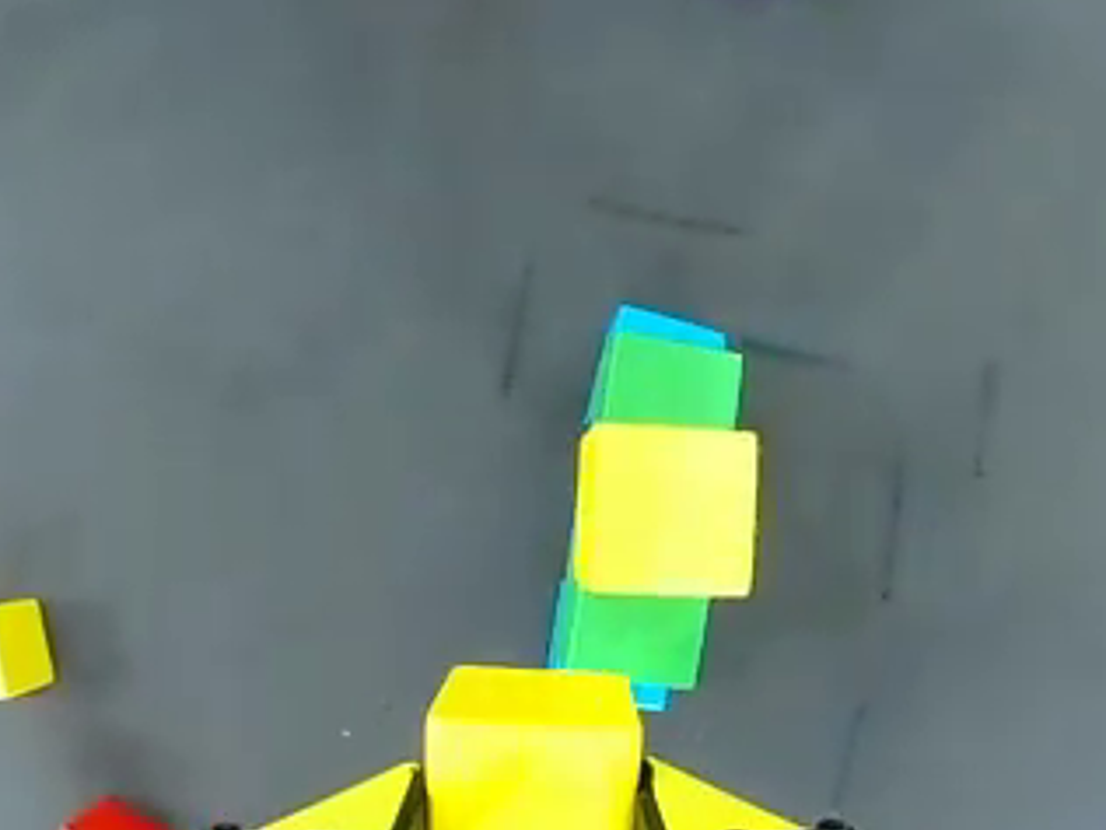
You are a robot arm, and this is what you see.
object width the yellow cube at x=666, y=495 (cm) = 3.2
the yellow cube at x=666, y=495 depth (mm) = 131
